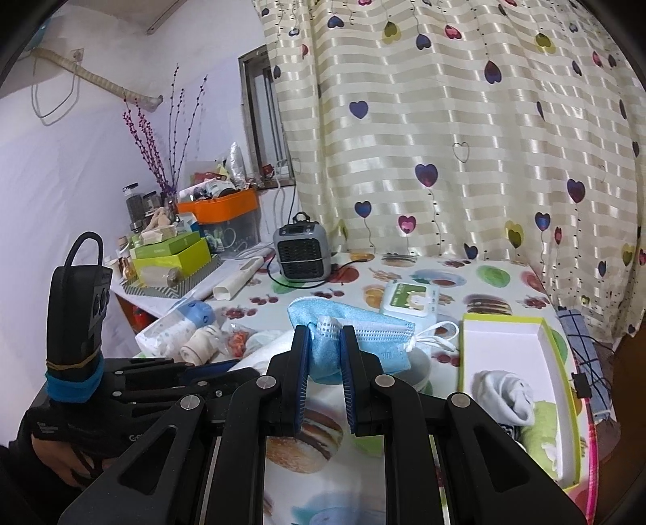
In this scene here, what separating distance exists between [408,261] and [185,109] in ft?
3.45

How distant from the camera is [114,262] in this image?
79.3 cm

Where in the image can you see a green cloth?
(543,436)

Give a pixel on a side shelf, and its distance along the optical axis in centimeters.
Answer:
[155,304], 57.3 centimeters

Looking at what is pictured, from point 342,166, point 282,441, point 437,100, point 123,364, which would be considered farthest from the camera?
point 342,166

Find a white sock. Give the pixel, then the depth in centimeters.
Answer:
[507,390], 16.6 centimeters

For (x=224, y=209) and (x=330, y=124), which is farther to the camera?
(x=224, y=209)

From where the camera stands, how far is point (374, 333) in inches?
5.66

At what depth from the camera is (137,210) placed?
906mm

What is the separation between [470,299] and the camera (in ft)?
1.36

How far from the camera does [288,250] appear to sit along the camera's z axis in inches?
20.93

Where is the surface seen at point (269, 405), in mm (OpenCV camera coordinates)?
(-16, 42, 68)

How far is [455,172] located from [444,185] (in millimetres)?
54

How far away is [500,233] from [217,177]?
0.91 metres

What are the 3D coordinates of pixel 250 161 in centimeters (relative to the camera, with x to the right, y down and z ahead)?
(-25.4, -39.2, 80.7)

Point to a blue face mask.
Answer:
[359,330]

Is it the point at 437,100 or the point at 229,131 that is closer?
the point at 437,100

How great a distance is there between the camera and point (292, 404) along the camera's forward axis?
0.224ft

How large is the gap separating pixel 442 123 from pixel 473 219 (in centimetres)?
25.5

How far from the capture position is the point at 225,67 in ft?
2.14

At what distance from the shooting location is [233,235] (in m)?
0.81
